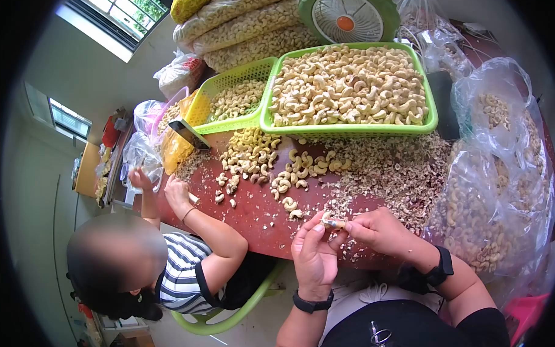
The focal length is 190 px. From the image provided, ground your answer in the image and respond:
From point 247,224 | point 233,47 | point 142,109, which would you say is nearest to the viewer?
point 247,224

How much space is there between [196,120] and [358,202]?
57.2cm

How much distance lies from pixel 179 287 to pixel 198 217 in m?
0.162

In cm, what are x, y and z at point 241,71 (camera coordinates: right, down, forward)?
(-12.5, -34.5, 55.5)

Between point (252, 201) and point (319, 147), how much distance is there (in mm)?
200

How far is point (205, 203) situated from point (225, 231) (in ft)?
0.588

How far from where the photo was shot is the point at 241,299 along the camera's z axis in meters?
0.498

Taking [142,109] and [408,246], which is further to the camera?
[142,109]

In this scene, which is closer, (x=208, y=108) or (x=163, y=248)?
(x=163, y=248)

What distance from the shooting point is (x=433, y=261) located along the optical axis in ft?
0.581

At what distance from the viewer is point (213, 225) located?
36.6 centimetres

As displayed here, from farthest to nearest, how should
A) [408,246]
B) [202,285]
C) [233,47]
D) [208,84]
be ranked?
[208,84] > [233,47] > [202,285] > [408,246]

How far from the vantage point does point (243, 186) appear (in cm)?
46.2

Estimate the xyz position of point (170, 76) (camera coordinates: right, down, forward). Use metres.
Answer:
(-0.536, -0.484, 0.724)

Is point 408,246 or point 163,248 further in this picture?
point 163,248

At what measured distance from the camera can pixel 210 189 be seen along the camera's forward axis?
52.0cm

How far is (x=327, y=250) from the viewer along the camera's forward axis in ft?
0.893

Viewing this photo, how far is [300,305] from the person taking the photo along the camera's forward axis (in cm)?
23.7

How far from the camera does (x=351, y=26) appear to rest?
1.080ft

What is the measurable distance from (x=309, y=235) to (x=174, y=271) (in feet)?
1.073

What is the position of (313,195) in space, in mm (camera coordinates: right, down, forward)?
(74, 44, 377)

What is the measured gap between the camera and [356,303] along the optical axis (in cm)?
30.5

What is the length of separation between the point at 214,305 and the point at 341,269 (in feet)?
1.050
